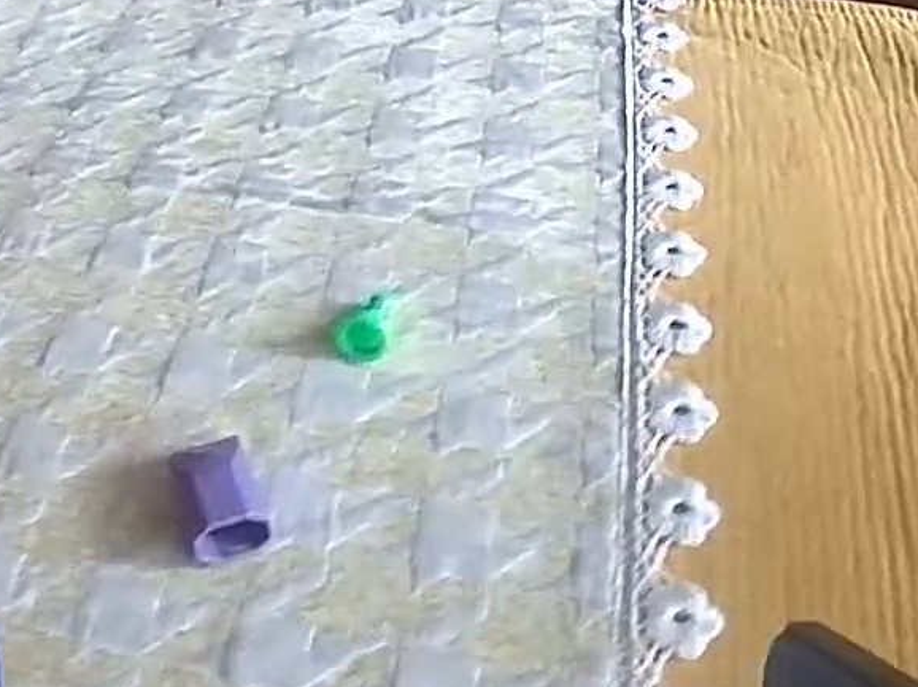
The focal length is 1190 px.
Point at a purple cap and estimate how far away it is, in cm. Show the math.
Position in the image: (221, 492)
Edges: (207, 444), (237, 557)
Size in the image = √((237 − 207)² + (557 − 444)²) = 117 px
True size ≈ 3.2 cm
Distance = focal length × true size ÷ size in the image = 1190 × 3.2 ÷ 117 = 32.5 cm
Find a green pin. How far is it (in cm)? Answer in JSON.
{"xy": [362, 335], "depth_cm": 35.9}
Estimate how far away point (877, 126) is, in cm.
43.1
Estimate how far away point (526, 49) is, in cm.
48.0
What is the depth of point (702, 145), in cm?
42.9
